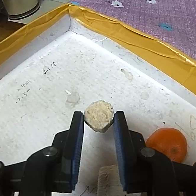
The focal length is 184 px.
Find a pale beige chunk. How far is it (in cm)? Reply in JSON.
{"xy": [98, 116], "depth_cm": 11.5}
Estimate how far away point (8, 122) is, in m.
0.15
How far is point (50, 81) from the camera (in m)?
0.18
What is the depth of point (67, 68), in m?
0.19
